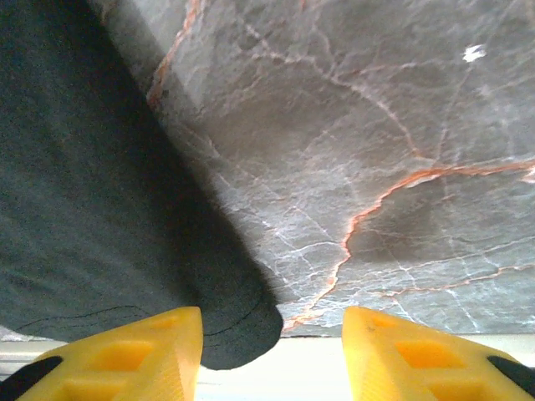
Query: Find the gripper displacement, left-right and up-down in the camera view, that aligns it with the black cloth at (106, 196).
Result: Just 3.9 centimeters left and 4.0 centimeters up.
